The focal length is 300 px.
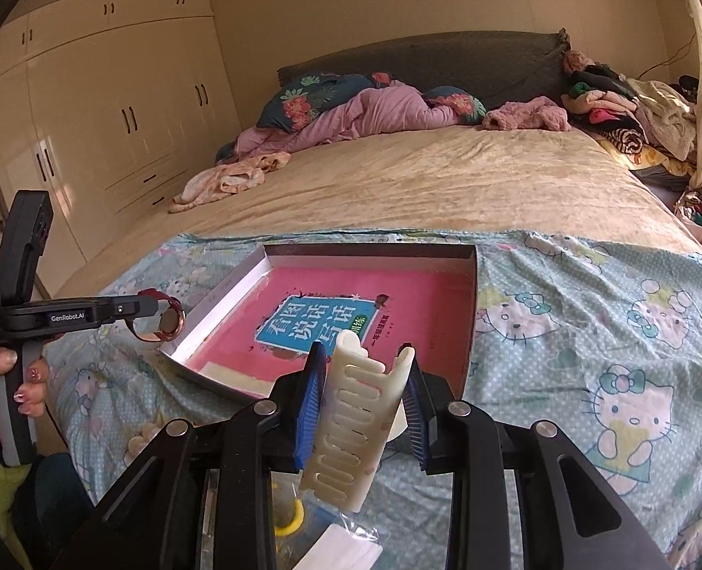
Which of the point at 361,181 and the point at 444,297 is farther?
the point at 361,181

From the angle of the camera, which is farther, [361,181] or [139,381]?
[361,181]

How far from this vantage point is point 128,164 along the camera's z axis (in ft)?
5.37

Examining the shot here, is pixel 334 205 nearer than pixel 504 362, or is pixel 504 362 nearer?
pixel 504 362

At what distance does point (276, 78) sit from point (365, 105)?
1.47 m

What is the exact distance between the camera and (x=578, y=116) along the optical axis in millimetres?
1000

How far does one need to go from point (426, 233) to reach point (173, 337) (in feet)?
1.17

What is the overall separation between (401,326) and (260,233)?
39.3 cm

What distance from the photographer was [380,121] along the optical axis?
127.2cm

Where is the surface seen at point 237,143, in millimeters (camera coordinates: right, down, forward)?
(-579, -707, 1290)

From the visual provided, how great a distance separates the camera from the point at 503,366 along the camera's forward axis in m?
0.21

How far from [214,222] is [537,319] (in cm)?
75.2

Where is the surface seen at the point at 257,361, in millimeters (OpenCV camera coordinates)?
(-95, 77, 282)

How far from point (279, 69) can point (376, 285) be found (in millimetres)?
2469

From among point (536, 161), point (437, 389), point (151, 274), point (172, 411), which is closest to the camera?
point (437, 389)

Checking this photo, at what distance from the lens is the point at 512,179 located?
55.9 cm

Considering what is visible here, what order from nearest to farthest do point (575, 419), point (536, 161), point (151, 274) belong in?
point (575, 419) → point (151, 274) → point (536, 161)

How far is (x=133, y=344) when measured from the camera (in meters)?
0.34

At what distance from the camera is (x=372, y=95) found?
4.059 ft

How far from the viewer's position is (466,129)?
110.9 centimetres

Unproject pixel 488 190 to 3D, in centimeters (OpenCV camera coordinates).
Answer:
(27.7, -19.1, 52.9)

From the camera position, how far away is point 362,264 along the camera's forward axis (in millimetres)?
375

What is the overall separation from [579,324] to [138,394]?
18.72 inches
